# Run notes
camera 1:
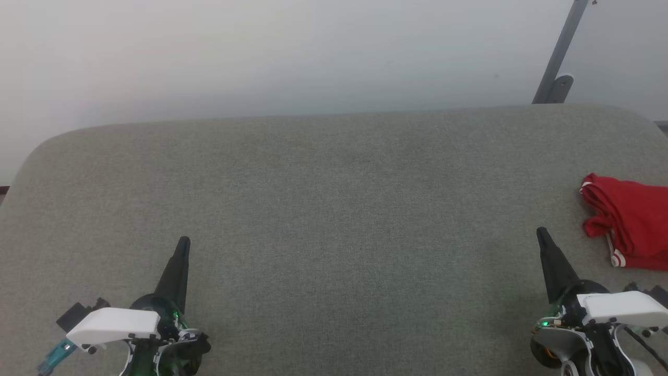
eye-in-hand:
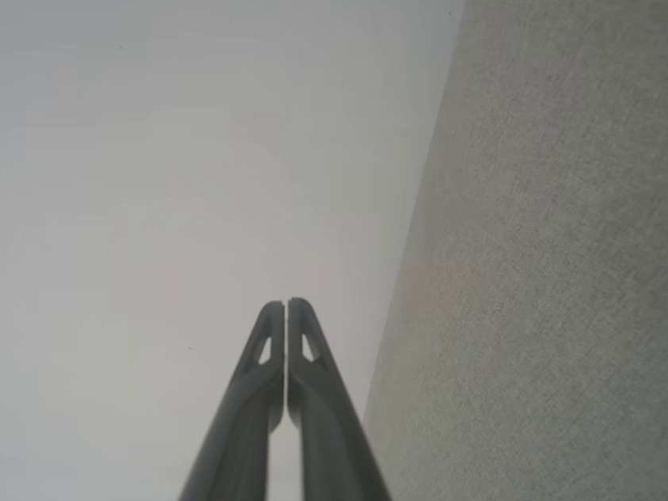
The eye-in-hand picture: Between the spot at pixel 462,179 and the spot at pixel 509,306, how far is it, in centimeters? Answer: 11.2 cm.
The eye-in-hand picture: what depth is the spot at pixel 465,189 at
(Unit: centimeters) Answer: 30.8 cm.
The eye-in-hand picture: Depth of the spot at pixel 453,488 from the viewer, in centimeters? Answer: 30.6 cm.
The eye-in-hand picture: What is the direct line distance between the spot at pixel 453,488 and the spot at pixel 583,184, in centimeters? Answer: 23.9 cm.
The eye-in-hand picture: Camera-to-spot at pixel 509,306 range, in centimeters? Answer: 24.3 cm.
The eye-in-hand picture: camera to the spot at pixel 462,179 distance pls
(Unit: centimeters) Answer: 31.5 cm.
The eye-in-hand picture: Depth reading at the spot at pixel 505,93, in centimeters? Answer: 25.8 cm.
